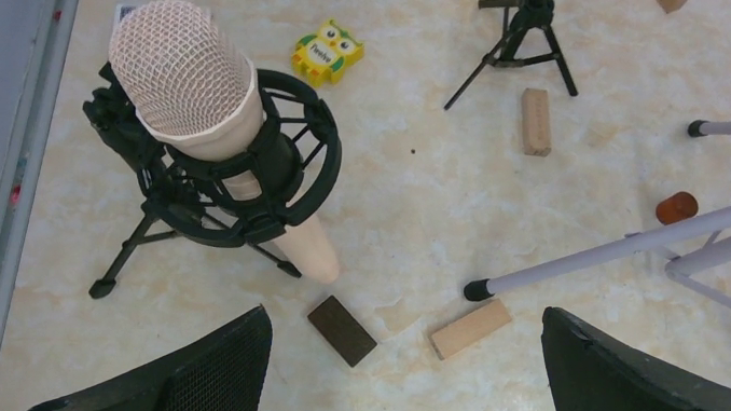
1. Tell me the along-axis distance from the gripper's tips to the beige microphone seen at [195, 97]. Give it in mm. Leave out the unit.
73
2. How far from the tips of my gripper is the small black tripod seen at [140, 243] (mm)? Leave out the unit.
332
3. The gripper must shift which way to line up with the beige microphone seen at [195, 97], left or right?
left
